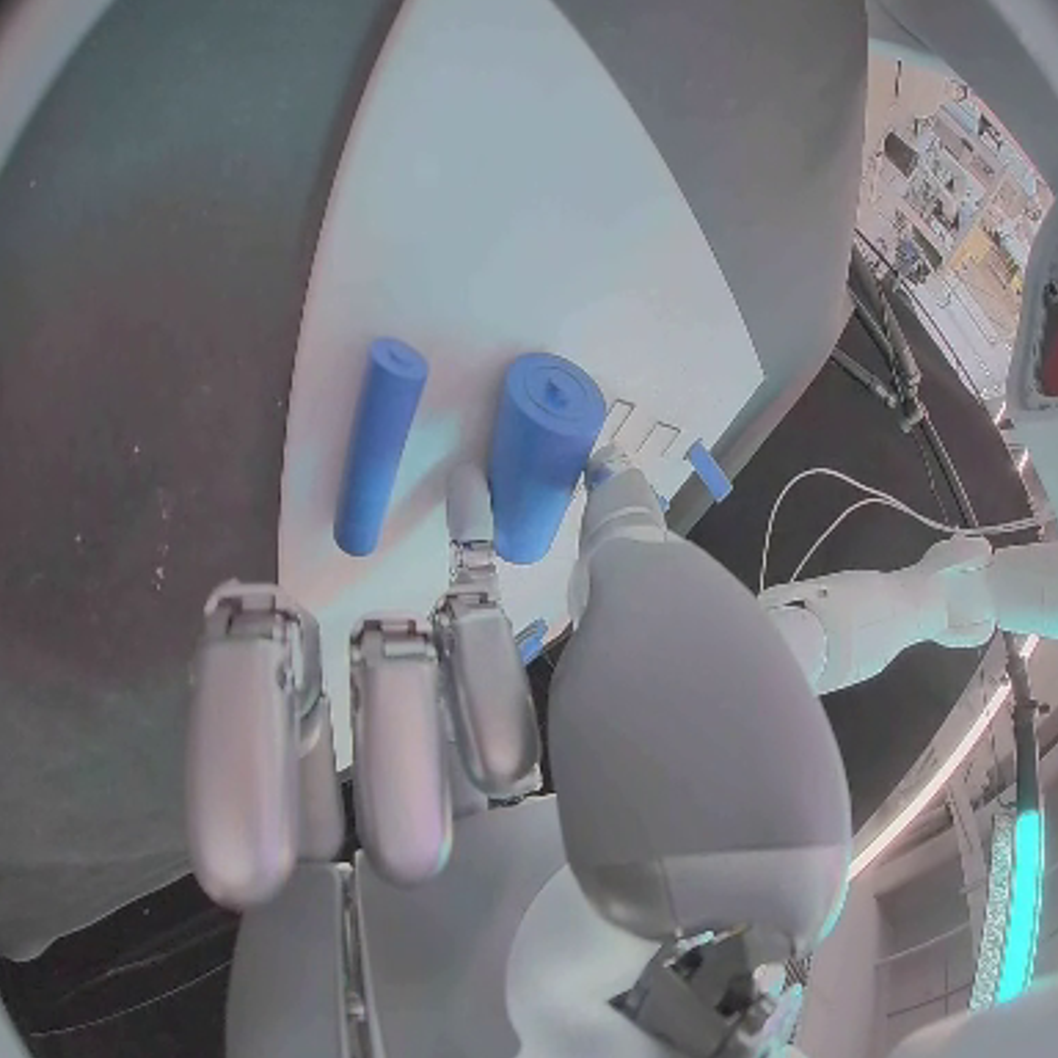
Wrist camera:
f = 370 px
How far does the thin blue cylinder seen at column 378, row 444 lie from the point of view of this shot? Reply in plain English. The distance between the lens and the thin blue cylinder seen at column 378, row 444 is 7.9 centimetres.
Measure longest side of the thin blue cylinder seen at column 378, row 444. Reply in plain English. In the real world, the longest dimension of the thin blue cylinder seen at column 378, row 444 is about 4.9 centimetres.
depth from camera for the board seen at column 533, row 172
Reply in plain English. The board seen at column 533, row 172 has a depth from the camera of 6.7 centimetres.
Q: distance between the board seen at column 533, row 172 and the thin blue cylinder seen at column 378, row 444? Reply in plain English. The distance separating the board seen at column 533, row 172 and the thin blue cylinder seen at column 378, row 444 is roughly 6.4 centimetres.
